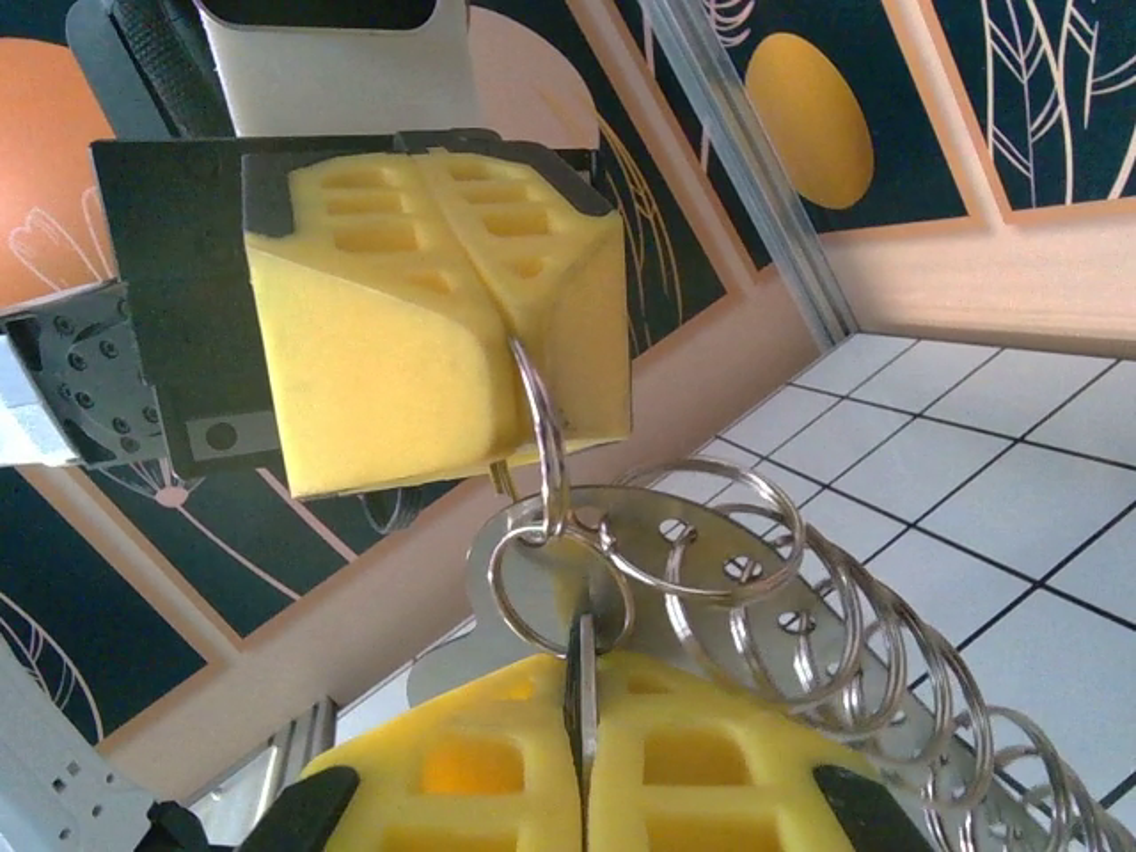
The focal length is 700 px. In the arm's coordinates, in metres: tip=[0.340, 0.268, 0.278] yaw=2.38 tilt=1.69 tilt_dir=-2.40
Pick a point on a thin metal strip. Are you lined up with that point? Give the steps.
Thin metal strip: pixel (577, 677)
Going straight down, the gripper lands at: (583, 692)
Gap right in the image ≈ 0.005 m
Gap up in the image ≈ -0.011 m, ignoring height (the point only appears above the landing spot because of the viewpoint)
Image right, in the arm's axes = (cos(yaw), sin(yaw)) = (cos(2.38), sin(2.38)) = (-0.724, 0.690)
Image up, in the arm's axes = (-sin(yaw), cos(yaw)) = (-0.690, -0.724)
Move = gap right * image right + gap up * image up = 0.005 * (-0.724, 0.690) + (-0.011) * (-0.690, -0.724) = (0.004, 0.011) m
New position = tip + move = (0.340, 0.268) + (0.004, 0.011) = (0.344, 0.279) m
Length of the move = sqrt(0.004^2 + 0.011^2) = 0.012 m
Lined up (within 0.02 m)? 0.012 < 0.02, so yes
